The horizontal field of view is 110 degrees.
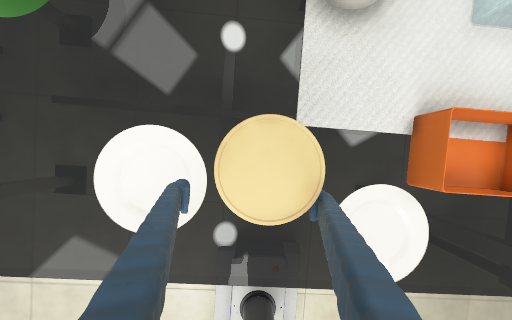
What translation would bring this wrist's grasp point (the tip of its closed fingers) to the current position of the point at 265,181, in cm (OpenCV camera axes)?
(2.2, -3.4, -6.3)

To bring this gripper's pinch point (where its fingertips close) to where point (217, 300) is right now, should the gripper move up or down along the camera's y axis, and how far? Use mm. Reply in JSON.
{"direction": "down", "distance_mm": 786}

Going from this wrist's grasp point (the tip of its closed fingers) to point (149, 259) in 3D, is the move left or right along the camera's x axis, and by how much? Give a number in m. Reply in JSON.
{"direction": "left", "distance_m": 0.042}

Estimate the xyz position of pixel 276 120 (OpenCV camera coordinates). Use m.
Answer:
(0.026, -0.051, 0.231)

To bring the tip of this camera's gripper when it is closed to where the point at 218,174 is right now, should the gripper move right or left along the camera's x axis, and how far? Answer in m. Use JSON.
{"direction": "left", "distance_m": 0.038}

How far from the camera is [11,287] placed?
115.9 centimetres

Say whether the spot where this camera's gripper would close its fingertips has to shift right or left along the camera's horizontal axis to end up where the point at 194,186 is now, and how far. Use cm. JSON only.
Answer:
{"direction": "left", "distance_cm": 13.8}

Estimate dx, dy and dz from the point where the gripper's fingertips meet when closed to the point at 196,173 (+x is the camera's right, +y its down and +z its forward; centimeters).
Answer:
(-13.3, -2.9, 13.3)

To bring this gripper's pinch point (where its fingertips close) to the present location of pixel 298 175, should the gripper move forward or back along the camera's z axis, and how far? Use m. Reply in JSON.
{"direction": "back", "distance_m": 0.062}

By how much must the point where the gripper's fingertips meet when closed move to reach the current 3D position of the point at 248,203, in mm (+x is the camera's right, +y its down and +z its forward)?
(0, -5, -63)

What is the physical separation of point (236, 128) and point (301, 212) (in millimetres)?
137

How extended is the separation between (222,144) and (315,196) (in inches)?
5.42

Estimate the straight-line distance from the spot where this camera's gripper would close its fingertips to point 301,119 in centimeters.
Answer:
25.2

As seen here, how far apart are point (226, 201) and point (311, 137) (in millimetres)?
137

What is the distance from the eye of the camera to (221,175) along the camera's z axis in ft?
0.756

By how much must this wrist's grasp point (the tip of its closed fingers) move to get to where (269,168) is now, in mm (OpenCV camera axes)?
(27, -51, -64)

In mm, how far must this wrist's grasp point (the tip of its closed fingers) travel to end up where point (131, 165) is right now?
324

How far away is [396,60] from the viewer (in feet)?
1.475

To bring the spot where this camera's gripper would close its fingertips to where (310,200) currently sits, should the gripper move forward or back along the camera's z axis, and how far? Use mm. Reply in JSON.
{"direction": "back", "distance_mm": 61}

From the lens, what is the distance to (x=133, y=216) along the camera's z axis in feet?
1.404
